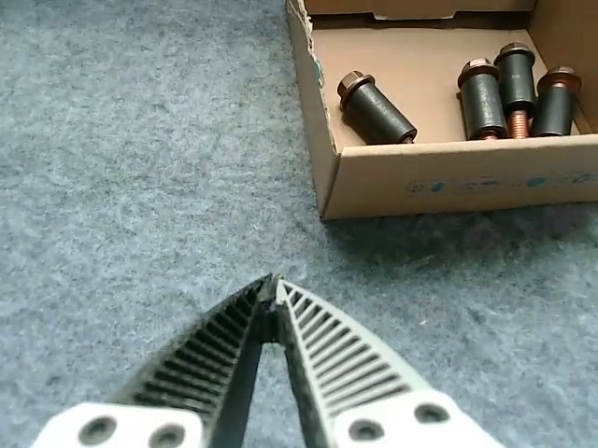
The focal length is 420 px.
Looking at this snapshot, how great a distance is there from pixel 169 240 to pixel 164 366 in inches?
4.02

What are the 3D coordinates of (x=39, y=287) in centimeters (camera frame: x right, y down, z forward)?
(-10.6, 2.6, 17.2)

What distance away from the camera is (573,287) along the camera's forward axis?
0.188 meters

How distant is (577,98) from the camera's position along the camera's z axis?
0.228 meters

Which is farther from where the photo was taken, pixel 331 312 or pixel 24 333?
pixel 24 333

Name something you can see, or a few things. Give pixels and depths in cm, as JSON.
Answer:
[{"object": "box", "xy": [448, 179], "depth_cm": 17.1}]

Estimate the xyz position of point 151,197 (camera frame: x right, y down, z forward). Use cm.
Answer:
(-6.8, -1.2, 19.4)

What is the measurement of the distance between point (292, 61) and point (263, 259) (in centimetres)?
12.3

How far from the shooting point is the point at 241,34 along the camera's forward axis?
0.812 feet

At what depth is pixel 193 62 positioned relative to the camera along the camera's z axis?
0.235 meters

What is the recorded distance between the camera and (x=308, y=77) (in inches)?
7.38

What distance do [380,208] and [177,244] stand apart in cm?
9.1

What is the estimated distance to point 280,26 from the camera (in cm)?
25.2

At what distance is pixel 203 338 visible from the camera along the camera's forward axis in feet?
0.330

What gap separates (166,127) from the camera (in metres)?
0.213

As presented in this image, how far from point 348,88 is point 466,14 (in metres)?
0.119

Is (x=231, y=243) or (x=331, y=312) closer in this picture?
(x=331, y=312)

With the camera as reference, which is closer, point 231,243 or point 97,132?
point 231,243
